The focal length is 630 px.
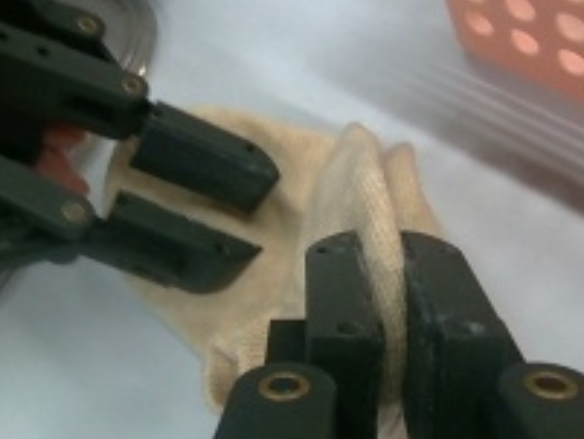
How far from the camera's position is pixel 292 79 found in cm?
23.0

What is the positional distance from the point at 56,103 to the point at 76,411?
102 millimetres

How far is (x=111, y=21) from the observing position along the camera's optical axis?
27.0cm

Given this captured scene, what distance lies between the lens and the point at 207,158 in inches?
7.18

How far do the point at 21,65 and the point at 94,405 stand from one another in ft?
0.36

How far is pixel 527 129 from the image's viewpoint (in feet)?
0.62

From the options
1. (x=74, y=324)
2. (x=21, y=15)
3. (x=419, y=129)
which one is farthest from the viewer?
(x=74, y=324)

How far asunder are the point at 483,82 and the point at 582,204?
2.03 inches

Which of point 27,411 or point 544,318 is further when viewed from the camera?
point 27,411

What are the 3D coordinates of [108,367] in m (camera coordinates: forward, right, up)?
(0.214, -0.061, -0.050)

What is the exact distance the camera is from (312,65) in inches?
9.01

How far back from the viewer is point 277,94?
0.23 meters

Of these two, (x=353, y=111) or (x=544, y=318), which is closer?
(x=544, y=318)

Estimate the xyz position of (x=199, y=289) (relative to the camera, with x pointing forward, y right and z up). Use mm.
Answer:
(175, -25, -19)

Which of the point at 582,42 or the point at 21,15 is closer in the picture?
the point at 582,42

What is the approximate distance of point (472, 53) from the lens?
0.675ft

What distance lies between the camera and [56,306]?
0.763ft

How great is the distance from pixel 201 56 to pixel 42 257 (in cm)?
12.4

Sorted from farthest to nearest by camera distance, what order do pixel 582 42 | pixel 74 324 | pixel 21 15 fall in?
pixel 74 324 > pixel 21 15 > pixel 582 42

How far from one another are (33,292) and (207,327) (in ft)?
0.27

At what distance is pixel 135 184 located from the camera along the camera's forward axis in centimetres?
20.4

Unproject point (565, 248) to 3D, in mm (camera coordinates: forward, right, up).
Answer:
(171, 76, -8)

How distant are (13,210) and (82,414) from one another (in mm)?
92
